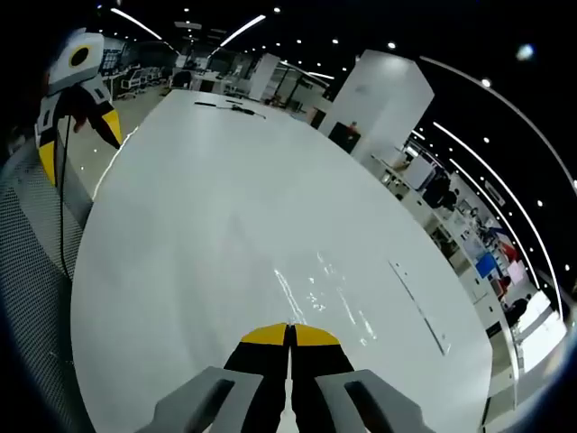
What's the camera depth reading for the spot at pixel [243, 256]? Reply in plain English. Along the camera's viewing axis, the spot at pixel [243, 256] is 25.2 cm out.
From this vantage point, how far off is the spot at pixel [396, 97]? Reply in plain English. Relative to the camera, the spot at pixel [396, 97] sits at a depth of 175.0 cm.
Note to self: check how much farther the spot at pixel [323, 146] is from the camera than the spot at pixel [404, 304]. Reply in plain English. Compared with the spot at pixel [404, 304], the spot at pixel [323, 146] is farther from the lens by 68.4 cm.
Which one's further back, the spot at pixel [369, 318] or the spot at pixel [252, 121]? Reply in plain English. As for the spot at pixel [369, 318] and the spot at pixel [252, 121], the farther away is the spot at pixel [252, 121].
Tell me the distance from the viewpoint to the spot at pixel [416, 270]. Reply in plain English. The distance from the camera to the spot at pixel [416, 270] is 46.1 cm.
